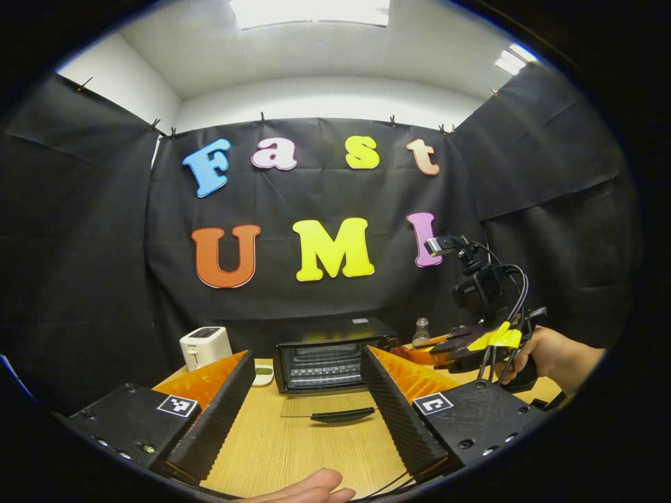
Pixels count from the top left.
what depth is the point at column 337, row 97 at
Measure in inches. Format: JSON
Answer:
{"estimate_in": 48.1}
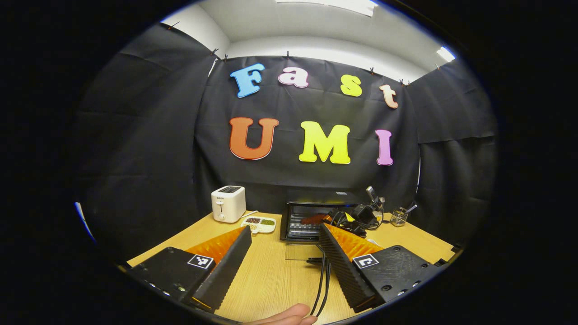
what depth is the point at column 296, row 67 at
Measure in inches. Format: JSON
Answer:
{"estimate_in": 32.9}
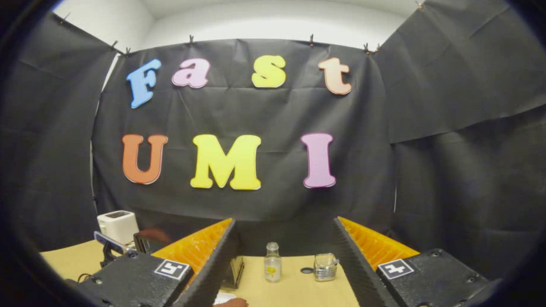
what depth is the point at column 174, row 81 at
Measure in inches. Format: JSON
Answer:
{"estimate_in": 36.8}
